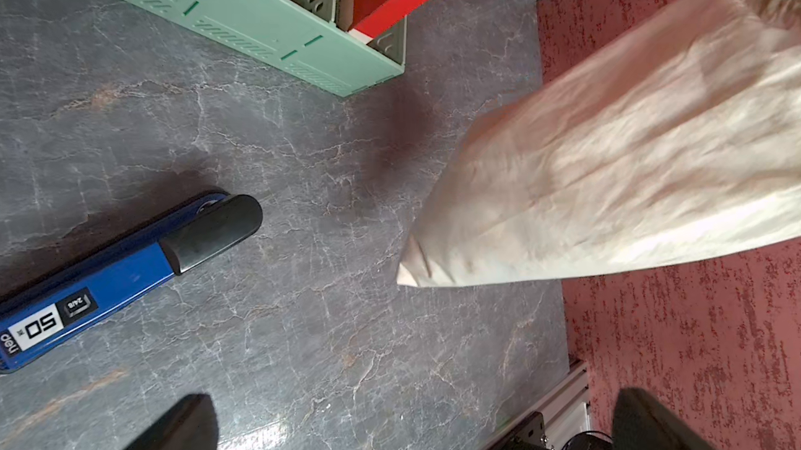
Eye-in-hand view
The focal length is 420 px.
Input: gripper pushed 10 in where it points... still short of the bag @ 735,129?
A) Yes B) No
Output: B)
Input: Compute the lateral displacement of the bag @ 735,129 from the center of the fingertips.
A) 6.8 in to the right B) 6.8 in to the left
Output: A)
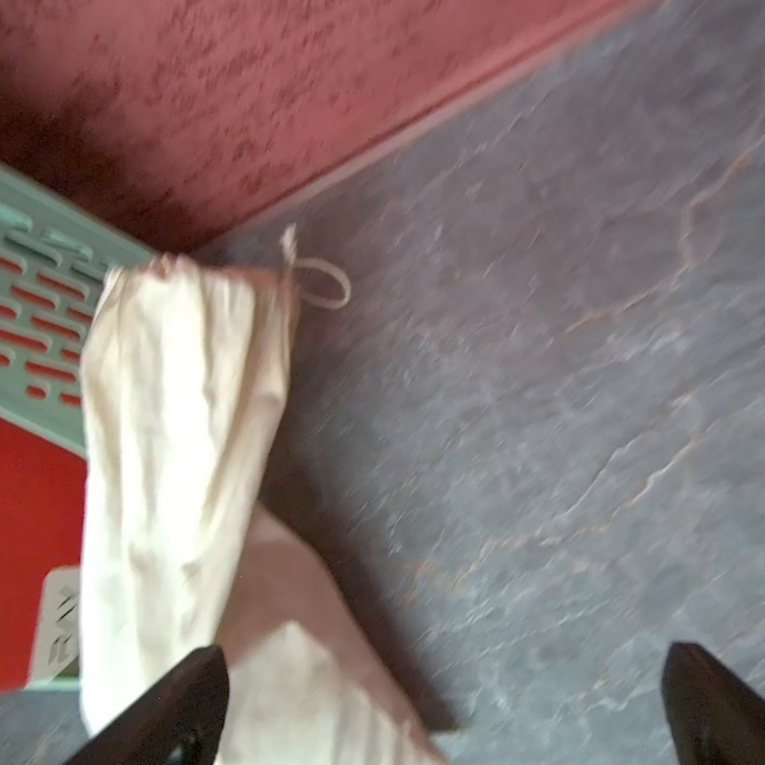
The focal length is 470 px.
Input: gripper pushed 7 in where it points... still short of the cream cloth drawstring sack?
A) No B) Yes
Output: A)
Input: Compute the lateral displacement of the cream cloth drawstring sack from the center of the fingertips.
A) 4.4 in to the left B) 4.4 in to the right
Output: A)
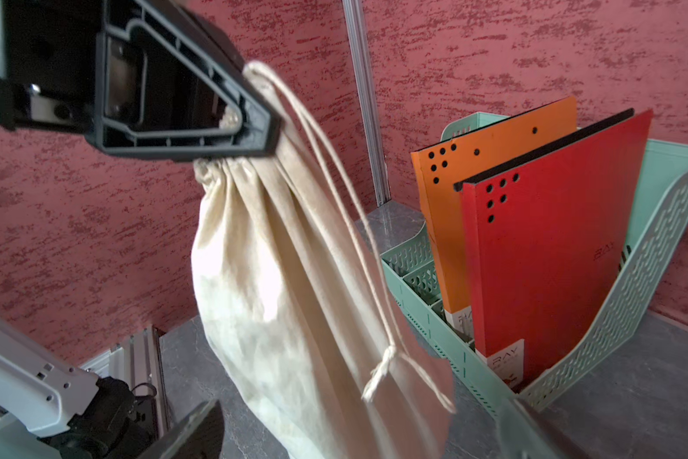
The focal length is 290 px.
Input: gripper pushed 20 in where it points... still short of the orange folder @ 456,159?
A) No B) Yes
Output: A)
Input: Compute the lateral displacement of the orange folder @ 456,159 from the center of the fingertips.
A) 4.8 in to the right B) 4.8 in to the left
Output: A)
